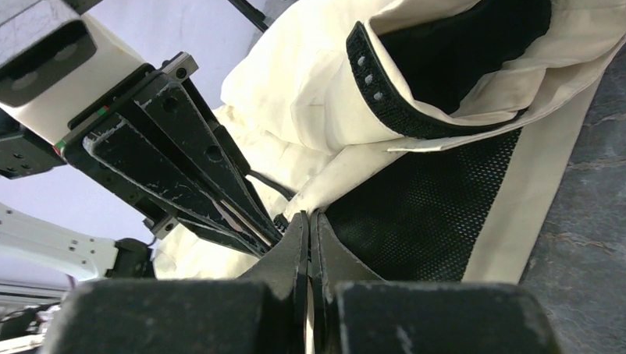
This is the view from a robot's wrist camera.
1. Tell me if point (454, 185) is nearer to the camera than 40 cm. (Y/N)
Y
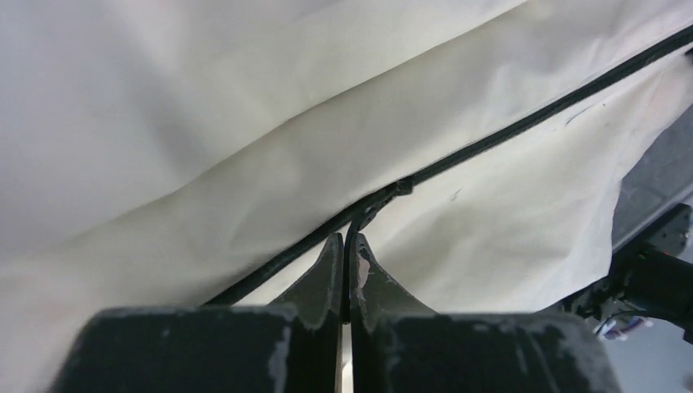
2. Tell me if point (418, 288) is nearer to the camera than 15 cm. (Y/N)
N
